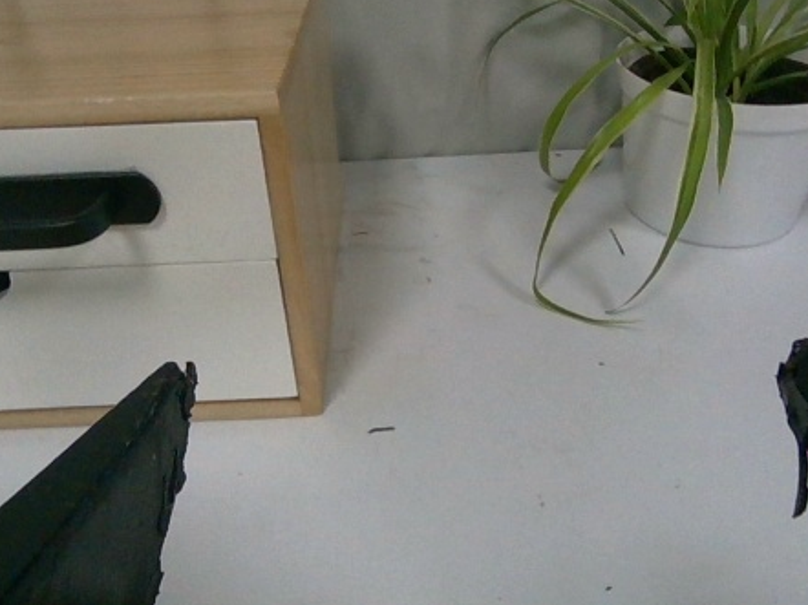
**In order to align with the drawer near (x=74, y=339), should the arm translate left or right?**
Confirmed: left.

**I'd like the distance from the camera to the drawer near (x=74, y=339). Answer in cm.**
It's 39.9 centimetres away.

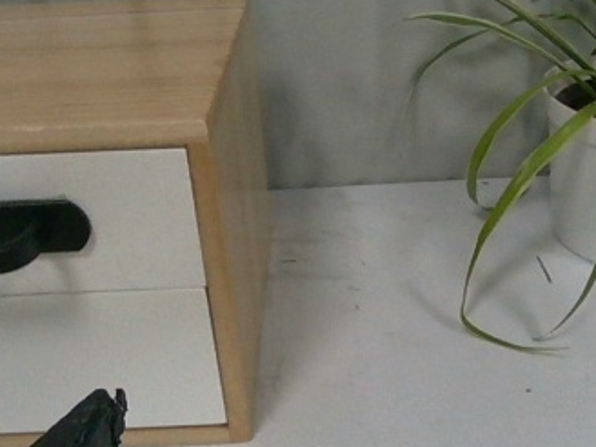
**In order to align with the drawer near (x=4, y=366), should the arm translate left or right?**
Confirmed: left.

**I'd like the distance from the camera to the drawer near (x=4, y=366). Answer in cm.**
It's 39.9 centimetres away.

